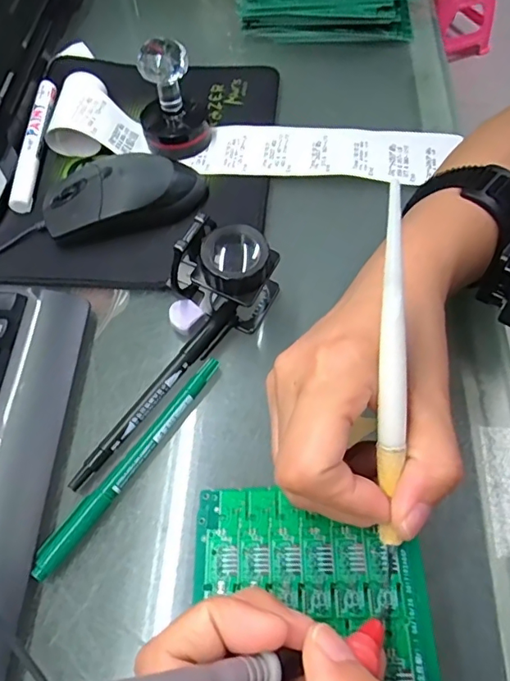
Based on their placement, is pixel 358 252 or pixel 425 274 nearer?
pixel 425 274

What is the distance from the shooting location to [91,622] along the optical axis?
238 millimetres

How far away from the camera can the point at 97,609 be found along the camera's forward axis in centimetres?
24.0

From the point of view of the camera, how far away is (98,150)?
1.303ft

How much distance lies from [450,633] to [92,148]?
0.391m

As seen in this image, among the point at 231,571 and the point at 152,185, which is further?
the point at 152,185

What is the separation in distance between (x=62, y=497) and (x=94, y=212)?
0.599 ft

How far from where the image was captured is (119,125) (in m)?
0.404

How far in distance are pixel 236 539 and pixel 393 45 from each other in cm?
44.7

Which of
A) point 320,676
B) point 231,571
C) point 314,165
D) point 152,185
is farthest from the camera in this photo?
point 314,165

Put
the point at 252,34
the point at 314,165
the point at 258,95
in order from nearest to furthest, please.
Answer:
the point at 314,165, the point at 258,95, the point at 252,34

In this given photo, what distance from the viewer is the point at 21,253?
1.167 feet

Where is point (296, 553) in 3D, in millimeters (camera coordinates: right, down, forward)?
(17, 88, 208)

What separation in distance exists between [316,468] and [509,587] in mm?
139

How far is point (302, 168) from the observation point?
1.255 feet

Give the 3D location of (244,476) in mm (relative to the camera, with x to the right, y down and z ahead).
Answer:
(-5, 72, 268)

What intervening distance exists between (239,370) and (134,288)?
0.315 feet

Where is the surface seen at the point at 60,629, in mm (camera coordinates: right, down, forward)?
(-92, 136, 238)

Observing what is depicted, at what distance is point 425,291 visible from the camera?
0.723 ft

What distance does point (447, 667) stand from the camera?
0.222 m

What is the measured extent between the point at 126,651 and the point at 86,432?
112mm

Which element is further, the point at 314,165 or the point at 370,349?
the point at 314,165

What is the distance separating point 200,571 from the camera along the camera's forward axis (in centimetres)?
20.8
